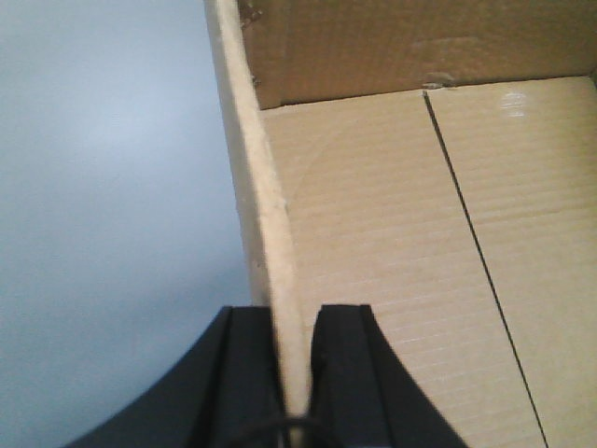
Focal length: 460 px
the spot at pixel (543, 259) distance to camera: 30 cm
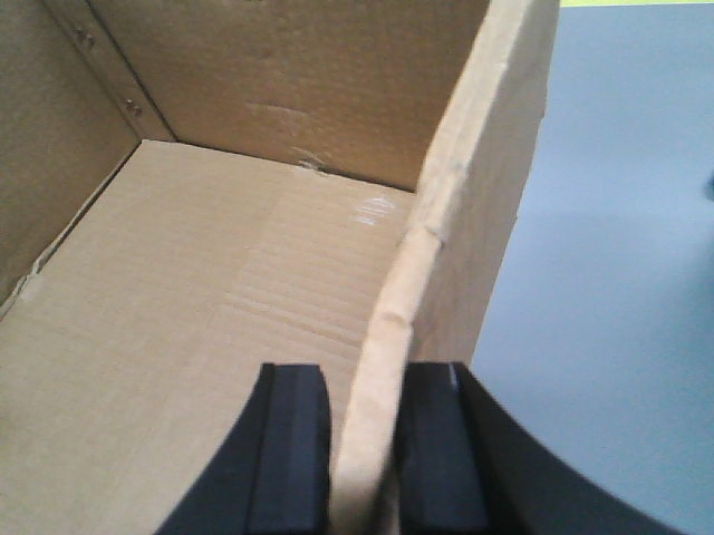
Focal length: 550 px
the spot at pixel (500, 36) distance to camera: 12 cm
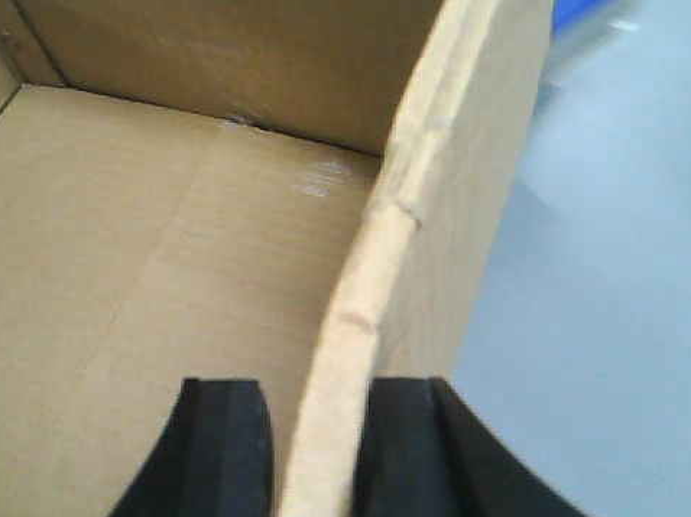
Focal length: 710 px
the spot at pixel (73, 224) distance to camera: 35 cm
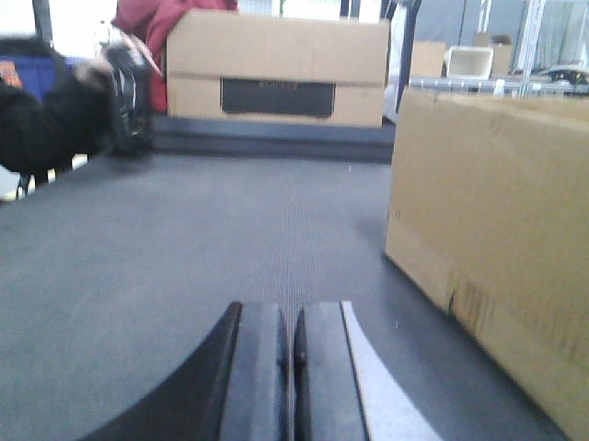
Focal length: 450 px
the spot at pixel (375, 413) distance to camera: 7 cm
